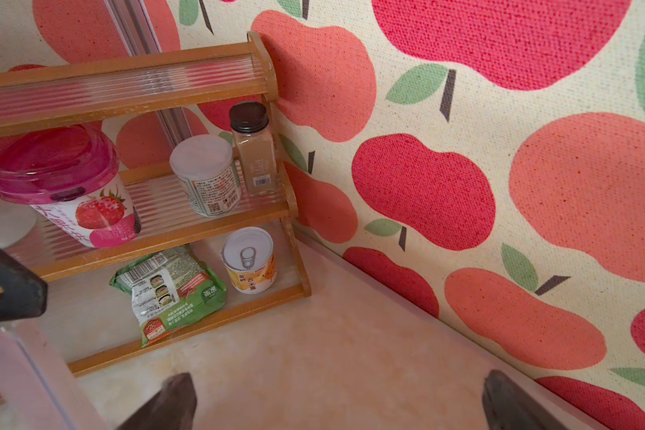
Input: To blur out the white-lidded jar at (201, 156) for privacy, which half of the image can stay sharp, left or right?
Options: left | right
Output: right
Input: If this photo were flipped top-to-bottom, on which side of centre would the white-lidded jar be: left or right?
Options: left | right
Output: left
